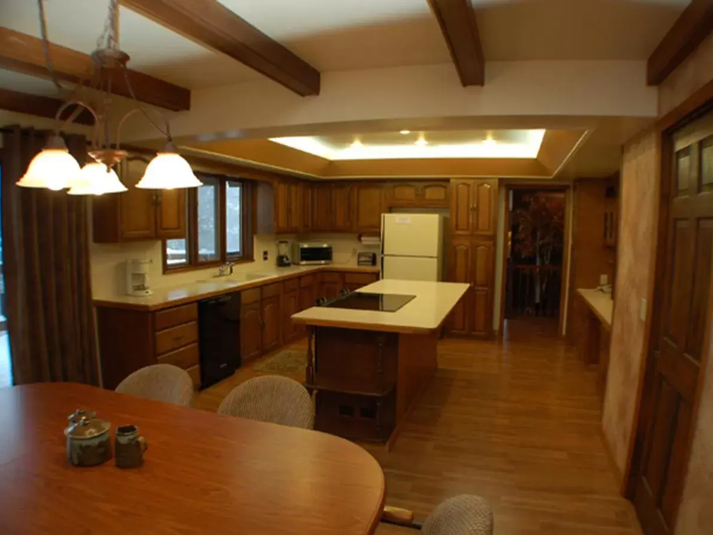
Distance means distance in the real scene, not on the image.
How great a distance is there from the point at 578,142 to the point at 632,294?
3.90ft

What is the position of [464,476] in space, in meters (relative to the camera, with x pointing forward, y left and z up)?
(3.05, -0.64, -1.23)

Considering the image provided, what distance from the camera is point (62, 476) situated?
5.19 feet

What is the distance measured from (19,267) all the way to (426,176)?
4.49m

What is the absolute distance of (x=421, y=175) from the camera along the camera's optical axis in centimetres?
645

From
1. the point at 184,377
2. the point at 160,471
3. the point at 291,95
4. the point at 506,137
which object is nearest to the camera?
the point at 160,471

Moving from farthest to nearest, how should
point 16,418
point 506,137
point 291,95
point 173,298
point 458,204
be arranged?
point 458,204
point 506,137
point 173,298
point 291,95
point 16,418

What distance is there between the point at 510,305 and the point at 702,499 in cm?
643

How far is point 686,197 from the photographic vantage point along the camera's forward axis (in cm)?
228

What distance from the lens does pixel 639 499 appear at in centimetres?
267

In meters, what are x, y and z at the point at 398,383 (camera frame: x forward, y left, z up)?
(3.60, -0.30, -0.81)

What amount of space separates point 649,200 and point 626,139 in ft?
2.34

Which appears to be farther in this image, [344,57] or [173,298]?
[173,298]

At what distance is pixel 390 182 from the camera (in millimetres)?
6807

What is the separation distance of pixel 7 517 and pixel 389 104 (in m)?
2.47

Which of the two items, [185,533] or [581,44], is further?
[581,44]

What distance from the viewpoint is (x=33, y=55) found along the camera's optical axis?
2.47 meters

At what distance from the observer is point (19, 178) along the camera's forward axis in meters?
3.36

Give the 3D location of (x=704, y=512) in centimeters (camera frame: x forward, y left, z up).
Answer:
(179, -121, -85)

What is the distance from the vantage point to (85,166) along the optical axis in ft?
5.89

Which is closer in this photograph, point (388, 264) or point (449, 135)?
point (449, 135)

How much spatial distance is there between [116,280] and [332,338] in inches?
76.5

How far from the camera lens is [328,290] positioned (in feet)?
22.5
